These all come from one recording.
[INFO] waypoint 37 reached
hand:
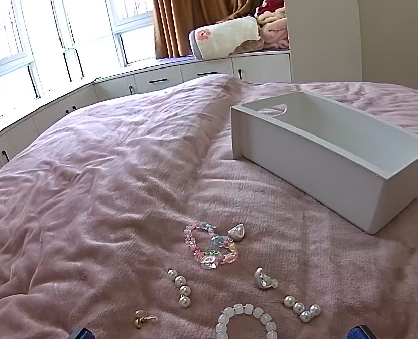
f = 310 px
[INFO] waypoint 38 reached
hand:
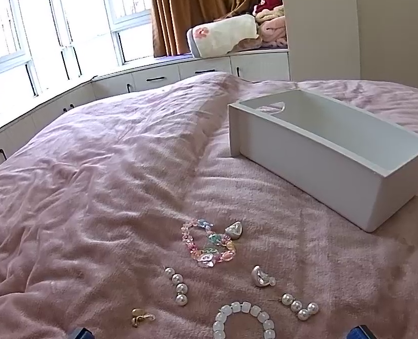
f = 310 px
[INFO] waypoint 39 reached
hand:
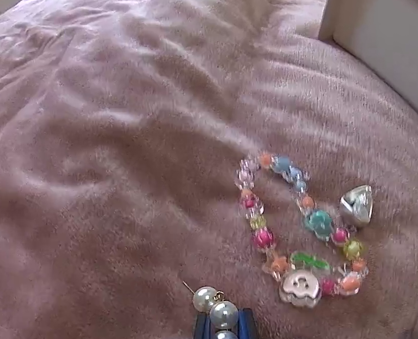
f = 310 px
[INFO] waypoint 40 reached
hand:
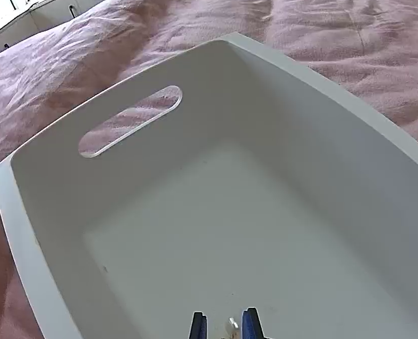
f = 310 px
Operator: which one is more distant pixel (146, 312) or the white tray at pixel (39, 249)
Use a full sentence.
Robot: Depth comparison of pixel (146, 312) and the white tray at pixel (39, 249): the farther is pixel (146, 312).
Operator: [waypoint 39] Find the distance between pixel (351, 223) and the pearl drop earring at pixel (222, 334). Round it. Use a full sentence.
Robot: The distance separating pixel (351, 223) and the pearl drop earring at pixel (222, 334) is roughly 9 centimeters.
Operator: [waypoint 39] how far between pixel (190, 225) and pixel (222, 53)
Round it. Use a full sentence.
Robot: The 3D distance between pixel (190, 225) and pixel (222, 53) comes to 16 centimeters.
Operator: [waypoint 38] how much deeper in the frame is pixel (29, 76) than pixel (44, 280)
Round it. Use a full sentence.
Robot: Behind pixel (44, 280), at a greater camera distance, sits pixel (29, 76), by 203 centimeters.
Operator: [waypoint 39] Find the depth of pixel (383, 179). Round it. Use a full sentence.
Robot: Pixel (383, 179) sits 17 centimeters from the camera.
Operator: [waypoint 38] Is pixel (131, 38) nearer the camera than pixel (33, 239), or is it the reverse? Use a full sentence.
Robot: Weighing pixel (131, 38) against pixel (33, 239) for camera distance, the nearer is pixel (33, 239).
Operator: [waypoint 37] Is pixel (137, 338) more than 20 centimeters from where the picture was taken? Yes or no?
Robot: Yes
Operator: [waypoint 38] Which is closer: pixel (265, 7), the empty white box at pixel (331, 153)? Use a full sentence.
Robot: Out of pixel (265, 7) and the empty white box at pixel (331, 153), closest to the camera is the empty white box at pixel (331, 153).
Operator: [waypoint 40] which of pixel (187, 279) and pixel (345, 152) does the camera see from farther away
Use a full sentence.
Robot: Of pixel (187, 279) and pixel (345, 152), the camera is farther from pixel (187, 279).
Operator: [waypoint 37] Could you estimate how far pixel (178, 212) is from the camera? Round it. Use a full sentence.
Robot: Looking through the camera, pixel (178, 212) is about 44 centimeters away.
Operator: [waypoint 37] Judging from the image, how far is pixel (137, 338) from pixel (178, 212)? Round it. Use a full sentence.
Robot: The real-world distance between pixel (137, 338) and pixel (178, 212) is approximately 21 centimeters.
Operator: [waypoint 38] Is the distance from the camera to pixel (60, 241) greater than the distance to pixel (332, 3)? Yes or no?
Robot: No
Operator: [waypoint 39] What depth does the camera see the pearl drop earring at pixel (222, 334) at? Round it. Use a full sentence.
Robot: Along the camera's viewing axis, the pearl drop earring at pixel (222, 334) is 11 centimeters out.
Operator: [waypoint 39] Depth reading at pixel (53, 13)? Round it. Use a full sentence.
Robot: Pixel (53, 13) lies at roughly 52 centimeters from the camera.
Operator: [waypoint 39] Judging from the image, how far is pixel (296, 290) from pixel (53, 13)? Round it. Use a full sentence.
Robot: The real-world distance between pixel (296, 290) and pixel (53, 13) is approximately 66 centimeters.
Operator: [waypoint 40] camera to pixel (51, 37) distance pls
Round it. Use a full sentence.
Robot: The distance from the camera to pixel (51, 37) is 67 centimeters.
